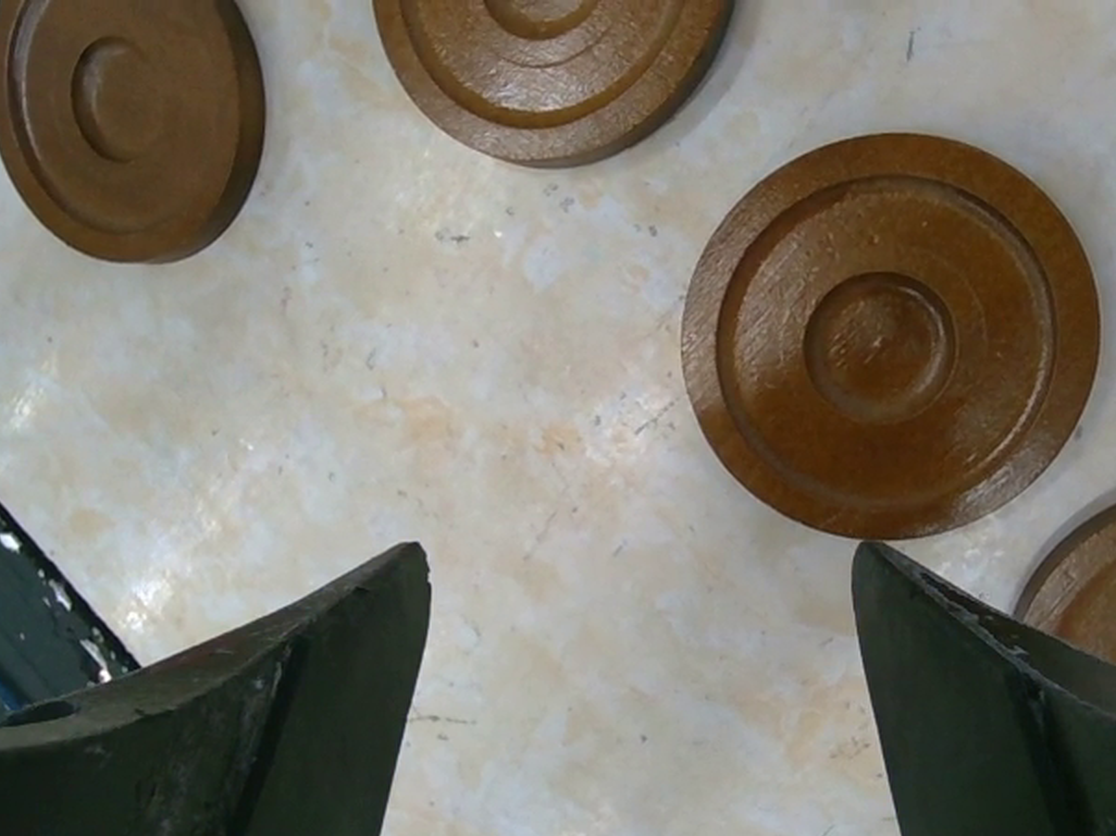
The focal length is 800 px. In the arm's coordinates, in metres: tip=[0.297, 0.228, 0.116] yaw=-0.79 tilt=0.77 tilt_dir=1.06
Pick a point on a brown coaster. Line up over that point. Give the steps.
Brown coaster: at (892, 324)
Where the gripper would land: (724, 478)
Offset right in the picture ≈ 0.046 m
Offset up in the picture ≈ 0.045 m
Picture right, in the arm's axes = (cos(yaw), sin(yaw)) = (cos(-0.79), sin(-0.79)) = (0.704, -0.710)
Picture up, in the arm's axes = (-sin(yaw), cos(yaw)) = (0.710, 0.704)
Move = offset right * picture right + offset up * picture up = 0.046 * (0.704, -0.710) + 0.045 * (0.710, 0.704) = (0.064, -0.001) m
Target = tip + move = (0.297, 0.228) + (0.064, -0.001) = (0.361, 0.227) m
Length of the move = sqrt(0.064^2 + (-0.001)^2) = 0.064 m
Already lined up (within 0.02 m)? 0.064 >= 0.02, so no
